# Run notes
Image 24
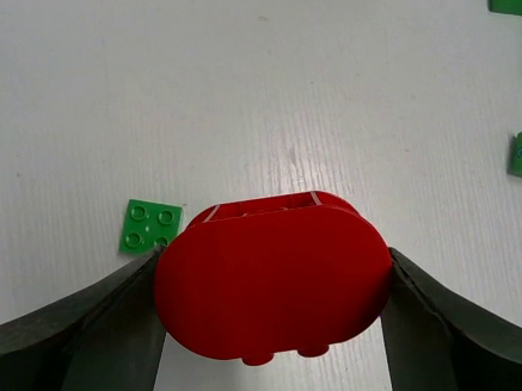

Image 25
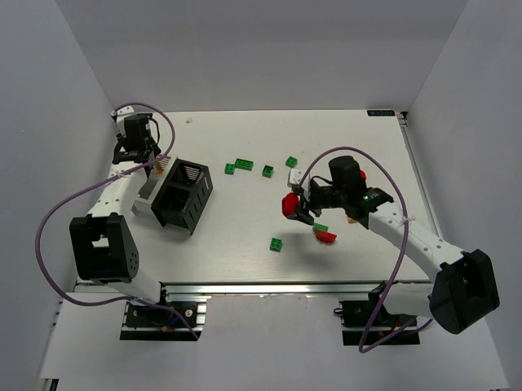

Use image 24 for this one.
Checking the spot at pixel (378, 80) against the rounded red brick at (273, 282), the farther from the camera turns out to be the spot at pixel (378, 80).
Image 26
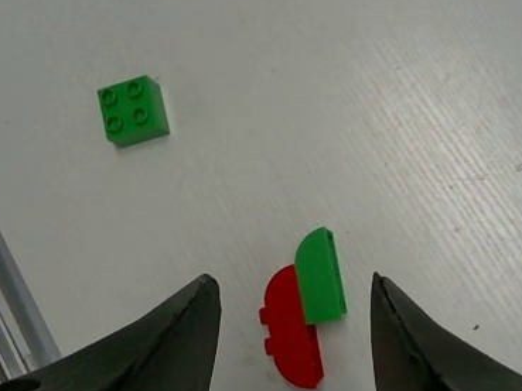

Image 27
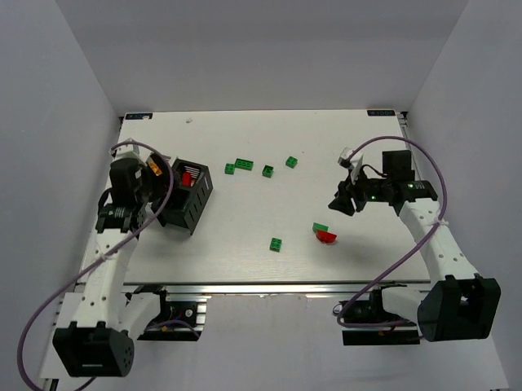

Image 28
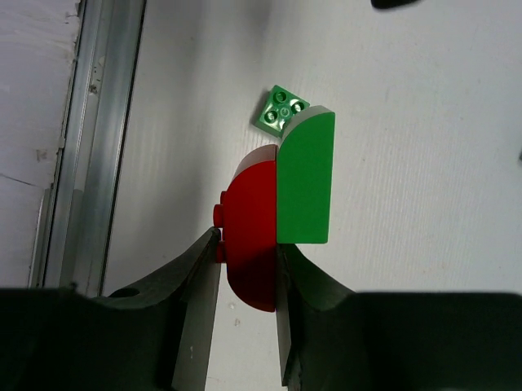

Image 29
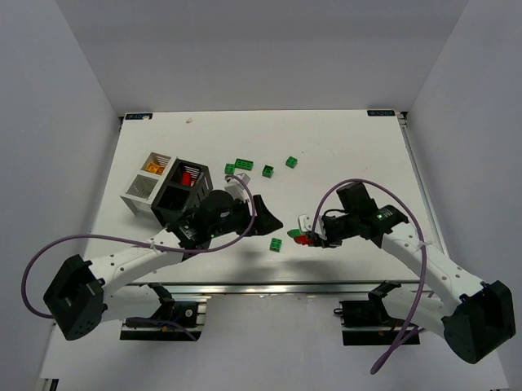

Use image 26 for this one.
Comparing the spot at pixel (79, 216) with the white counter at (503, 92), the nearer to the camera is the white counter at (503, 92).
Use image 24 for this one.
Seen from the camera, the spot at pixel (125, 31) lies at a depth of 0.32 meters.
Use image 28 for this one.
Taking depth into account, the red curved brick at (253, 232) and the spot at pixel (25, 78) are 0.21 meters apart.
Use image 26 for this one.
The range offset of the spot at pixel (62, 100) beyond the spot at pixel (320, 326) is 0.06 meters.
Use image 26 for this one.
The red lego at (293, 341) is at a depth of 0.28 meters.
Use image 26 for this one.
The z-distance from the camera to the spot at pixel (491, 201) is 0.29 meters.
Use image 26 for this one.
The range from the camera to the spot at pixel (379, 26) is 0.32 meters.
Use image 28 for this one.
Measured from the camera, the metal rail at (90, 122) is 0.24 meters away.
